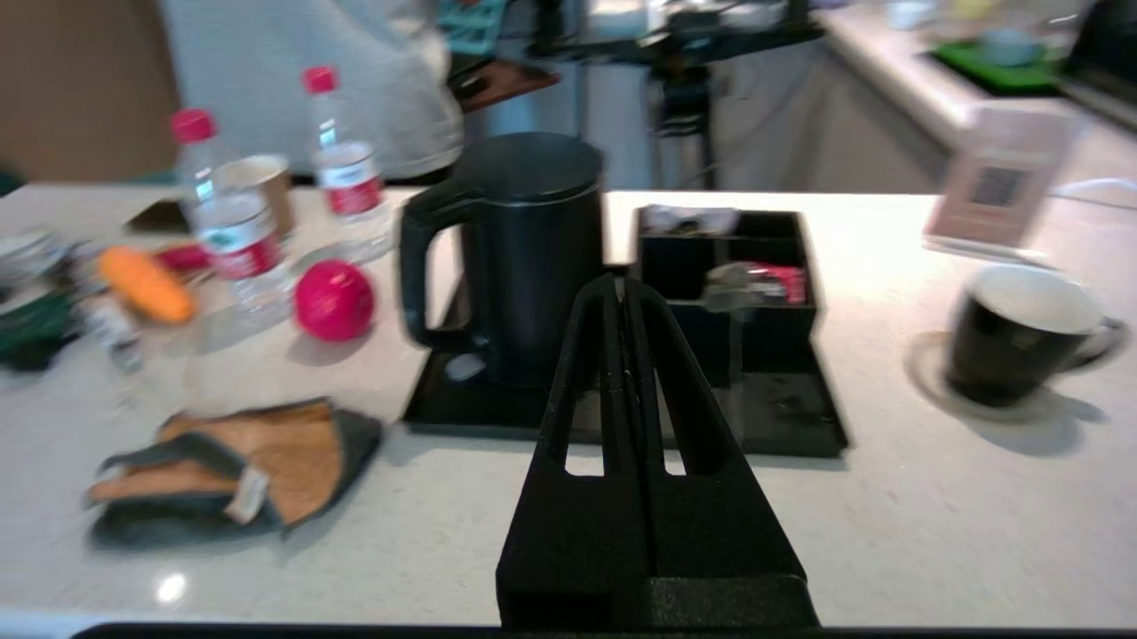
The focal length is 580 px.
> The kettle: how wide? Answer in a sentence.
Width-wise, the kettle comes in at 161 millimetres.
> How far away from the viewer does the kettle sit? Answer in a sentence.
The range from the camera to the kettle is 436 millimetres.
